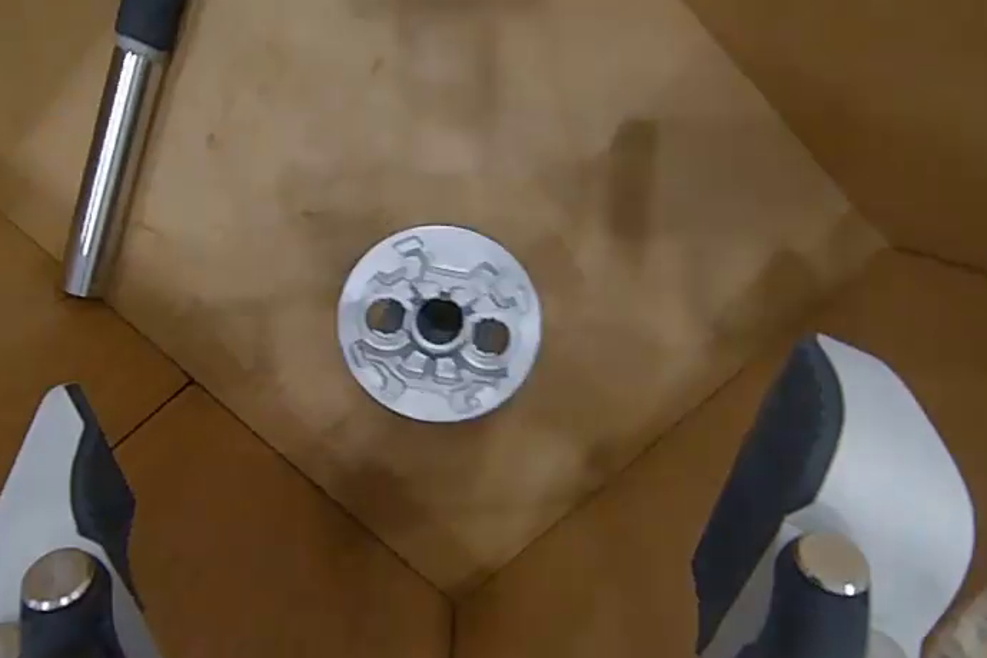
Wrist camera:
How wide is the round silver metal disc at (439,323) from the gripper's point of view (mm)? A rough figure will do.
74mm

